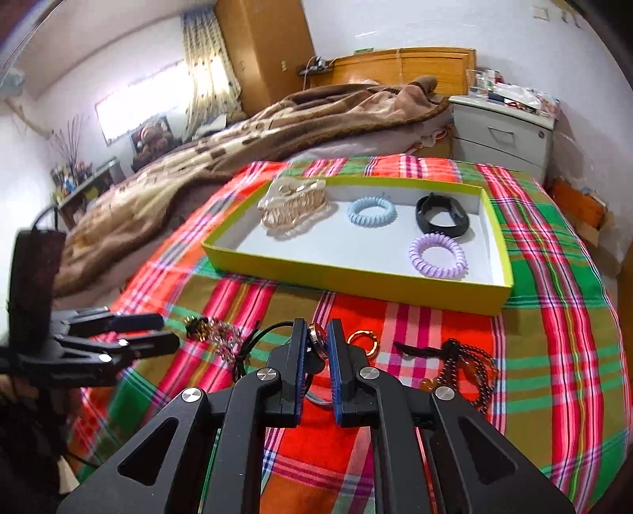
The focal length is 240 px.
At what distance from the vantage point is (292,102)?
1229 millimetres

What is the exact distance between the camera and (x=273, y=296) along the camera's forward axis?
20.4 centimetres

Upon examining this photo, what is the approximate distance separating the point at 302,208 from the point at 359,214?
0.219ft

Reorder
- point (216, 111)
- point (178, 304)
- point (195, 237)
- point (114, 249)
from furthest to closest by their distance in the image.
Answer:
point (216, 111) → point (114, 249) → point (195, 237) → point (178, 304)

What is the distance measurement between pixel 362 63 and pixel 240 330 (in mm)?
1784

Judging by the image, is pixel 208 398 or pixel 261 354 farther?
pixel 261 354

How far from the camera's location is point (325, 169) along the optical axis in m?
0.38

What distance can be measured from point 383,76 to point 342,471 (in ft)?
5.61

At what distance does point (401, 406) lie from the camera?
61 millimetres

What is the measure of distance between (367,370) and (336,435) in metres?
0.07

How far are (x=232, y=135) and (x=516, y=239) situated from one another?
121.8 cm

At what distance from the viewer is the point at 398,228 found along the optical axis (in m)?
0.24

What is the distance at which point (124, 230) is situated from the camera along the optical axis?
1.857 feet

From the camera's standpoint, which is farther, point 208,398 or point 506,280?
point 506,280

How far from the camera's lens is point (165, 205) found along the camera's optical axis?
19.82 inches

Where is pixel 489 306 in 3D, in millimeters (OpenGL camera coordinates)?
(124, -29, -139)

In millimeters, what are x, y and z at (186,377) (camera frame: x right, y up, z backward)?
(-103, -89, -160)

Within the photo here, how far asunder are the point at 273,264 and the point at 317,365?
102 millimetres

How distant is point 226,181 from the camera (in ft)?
1.76

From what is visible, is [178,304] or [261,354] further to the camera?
[178,304]

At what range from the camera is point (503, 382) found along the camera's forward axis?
109 millimetres

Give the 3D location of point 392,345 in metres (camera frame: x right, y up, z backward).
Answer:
(0.053, -0.054, -0.153)

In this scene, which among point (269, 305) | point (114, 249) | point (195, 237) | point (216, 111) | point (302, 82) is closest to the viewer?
point (269, 305)
